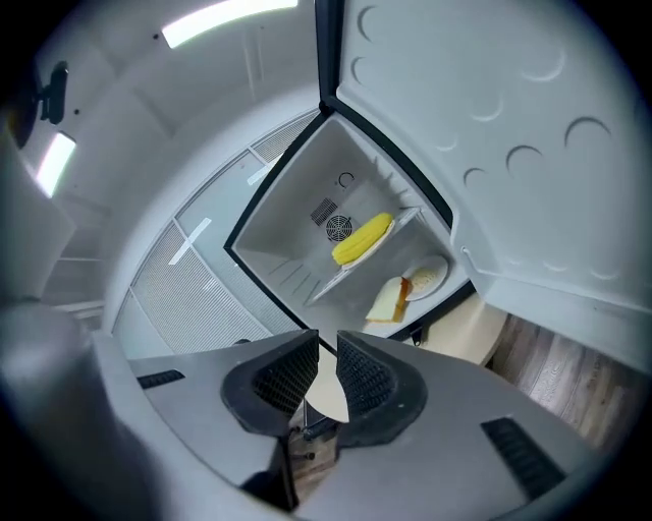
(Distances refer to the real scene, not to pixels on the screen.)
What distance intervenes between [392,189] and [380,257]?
20.7cm

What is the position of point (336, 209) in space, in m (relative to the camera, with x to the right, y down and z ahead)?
(0.029, -0.147, 0.453)

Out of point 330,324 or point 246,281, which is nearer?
point 330,324

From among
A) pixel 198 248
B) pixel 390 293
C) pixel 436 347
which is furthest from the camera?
pixel 198 248

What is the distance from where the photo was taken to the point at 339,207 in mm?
450

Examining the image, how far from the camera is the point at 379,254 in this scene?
447 millimetres

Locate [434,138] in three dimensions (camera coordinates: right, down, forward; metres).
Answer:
(0.113, -0.125, 0.118)

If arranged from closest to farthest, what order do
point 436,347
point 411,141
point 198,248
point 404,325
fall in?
point 411,141 < point 436,347 < point 404,325 < point 198,248

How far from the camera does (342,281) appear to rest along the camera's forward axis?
19.26 inches

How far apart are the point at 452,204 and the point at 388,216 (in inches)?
5.90

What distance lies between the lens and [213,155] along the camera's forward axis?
1.272 metres

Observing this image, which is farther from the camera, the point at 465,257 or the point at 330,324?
the point at 330,324

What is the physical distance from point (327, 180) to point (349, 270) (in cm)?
27.5

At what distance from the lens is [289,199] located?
0.362 metres

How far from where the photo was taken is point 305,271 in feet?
1.612

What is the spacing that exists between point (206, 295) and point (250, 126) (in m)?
1.899

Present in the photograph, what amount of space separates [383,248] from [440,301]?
21.8 centimetres

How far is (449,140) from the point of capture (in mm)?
106

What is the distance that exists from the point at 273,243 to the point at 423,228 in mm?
407

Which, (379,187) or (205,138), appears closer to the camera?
(379,187)

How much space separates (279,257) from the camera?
443 millimetres

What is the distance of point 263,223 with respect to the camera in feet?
1.146

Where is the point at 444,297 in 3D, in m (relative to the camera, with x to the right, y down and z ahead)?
(0.237, 0.081, 0.261)
